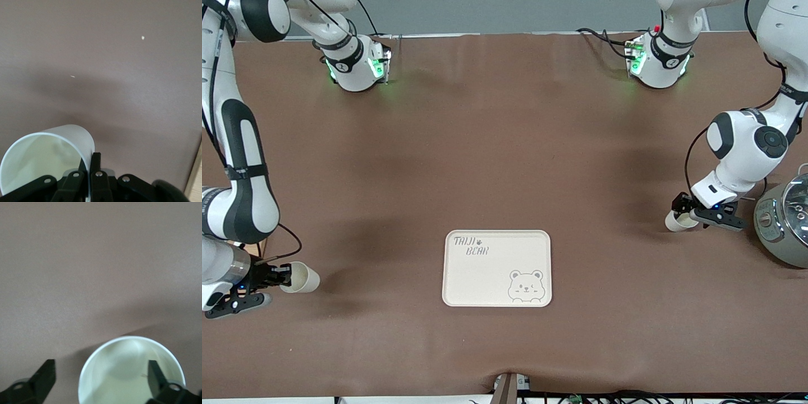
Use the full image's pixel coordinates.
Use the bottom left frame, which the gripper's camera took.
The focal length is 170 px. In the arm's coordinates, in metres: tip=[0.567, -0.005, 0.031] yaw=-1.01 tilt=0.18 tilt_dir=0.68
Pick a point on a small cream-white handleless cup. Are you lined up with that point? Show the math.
Small cream-white handleless cup: pixel (130, 375)
Where the gripper would land: (104, 362)
Error right in the image ≈ 0.031 m
Error up in the image ≈ -0.016 m
Image right, in the arm's axes = (cos(yaw), sin(yaw)) = (cos(-1.01), sin(-1.01)) = (0.532, -0.847)
Image up, in the arm's axes = (-sin(yaw), cos(yaw)) = (0.847, 0.532)
Move = error right × image right + error up × image up = 0.031 × (0.532, -0.847) + (-0.016) × (0.847, 0.532) = (0.003, -0.035) m
Goal = tip + move = (0.567, -0.005) + (0.003, -0.035) = (0.570, -0.040) m
Distance to move = √(0.003² + (-0.035)²) = 0.035 m
Lined up (within 0.02 m)? 0.035 ≥ 0.02, so no
